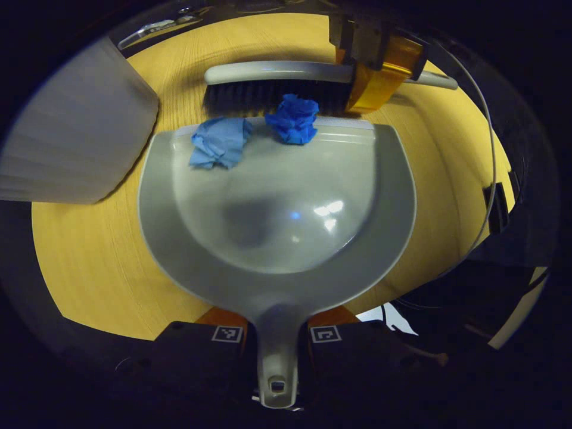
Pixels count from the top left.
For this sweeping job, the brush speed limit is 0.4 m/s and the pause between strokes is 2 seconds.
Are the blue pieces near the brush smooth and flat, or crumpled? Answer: The blue pieces are crumpled.
How far off is the surface at (273, 138) from whoever took this picture? Roughly is fine. Answer: 134 mm
Can you estimate how far the dustpan at (276, 238) is from the surface at (310, 164)? Roughly is fine. Answer: 68 mm
Estimate depth: the dustpan at (276, 238). Roughly is fine. Answer: 136 mm
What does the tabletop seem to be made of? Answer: The tabletop seems to be made of light wood or a wood-look material.
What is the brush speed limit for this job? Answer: The brush speed limit is 0.4 m/s.
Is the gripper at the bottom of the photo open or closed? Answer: It is closed around the handle of the dustpan.
What's the camera depth reading for the surface at (273, 310)? Roughly is fine. Answer: 99 mm
